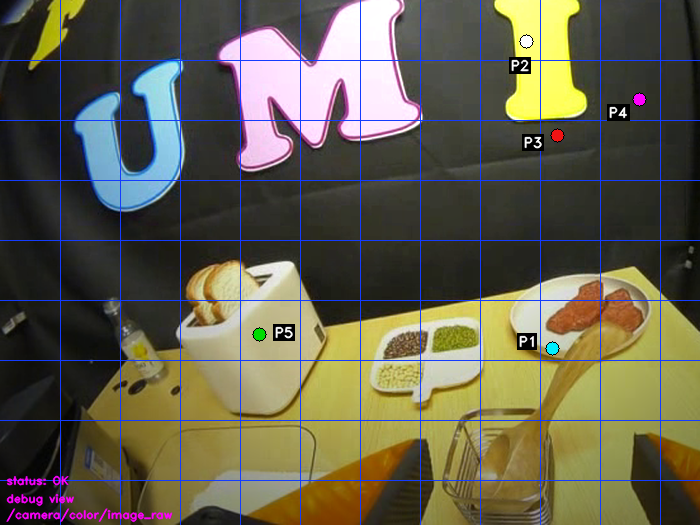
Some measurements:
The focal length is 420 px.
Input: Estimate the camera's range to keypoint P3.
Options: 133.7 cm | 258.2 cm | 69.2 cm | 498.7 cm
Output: 69.2 cm
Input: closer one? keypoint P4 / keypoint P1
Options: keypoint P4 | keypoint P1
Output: keypoint P1
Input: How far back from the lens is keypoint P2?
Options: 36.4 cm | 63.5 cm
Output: 63.5 cm
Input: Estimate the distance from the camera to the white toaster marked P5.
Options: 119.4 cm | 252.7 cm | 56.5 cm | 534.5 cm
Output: 56.5 cm
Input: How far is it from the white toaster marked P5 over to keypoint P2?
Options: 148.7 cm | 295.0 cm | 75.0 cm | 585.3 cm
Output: 75.0 cm
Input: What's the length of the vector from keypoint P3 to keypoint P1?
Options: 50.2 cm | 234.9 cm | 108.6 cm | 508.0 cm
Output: 50.2 cm
